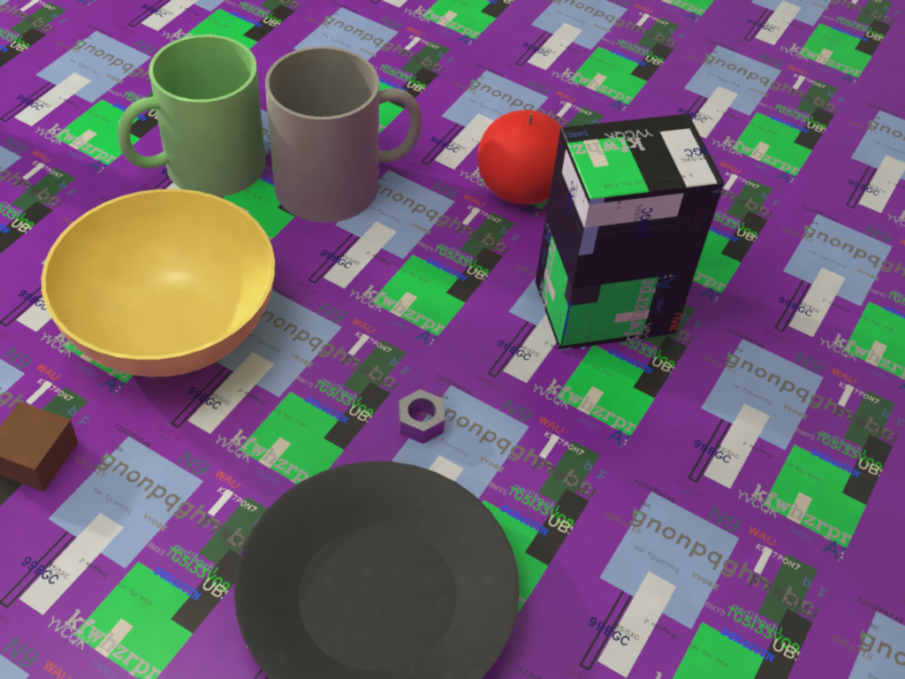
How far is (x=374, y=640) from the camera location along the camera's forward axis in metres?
0.748

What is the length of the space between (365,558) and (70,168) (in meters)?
0.455

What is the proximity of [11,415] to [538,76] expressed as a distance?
57.8 centimetres

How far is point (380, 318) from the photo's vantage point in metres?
0.919

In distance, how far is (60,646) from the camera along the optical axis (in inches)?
29.07

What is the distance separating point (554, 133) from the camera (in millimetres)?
963

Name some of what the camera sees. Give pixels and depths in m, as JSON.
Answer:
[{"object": "box", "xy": [625, 228], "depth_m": 0.811}, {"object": "nut", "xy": [422, 405], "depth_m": 0.859}]

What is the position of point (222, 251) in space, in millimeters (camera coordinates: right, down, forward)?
(-181, -69, 920)

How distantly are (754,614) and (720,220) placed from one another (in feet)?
1.203

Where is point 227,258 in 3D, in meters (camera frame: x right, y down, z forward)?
(-0.176, -0.063, 0.918)

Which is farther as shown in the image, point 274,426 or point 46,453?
point 274,426

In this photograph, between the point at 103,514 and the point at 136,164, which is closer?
the point at 103,514

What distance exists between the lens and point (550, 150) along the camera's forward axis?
0.955 metres

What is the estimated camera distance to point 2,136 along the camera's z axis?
102.4 centimetres

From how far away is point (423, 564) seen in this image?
0.783m

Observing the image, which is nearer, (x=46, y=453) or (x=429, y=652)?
(x=429, y=652)

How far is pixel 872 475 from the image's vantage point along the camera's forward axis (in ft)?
2.797

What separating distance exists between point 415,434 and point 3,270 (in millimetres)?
361
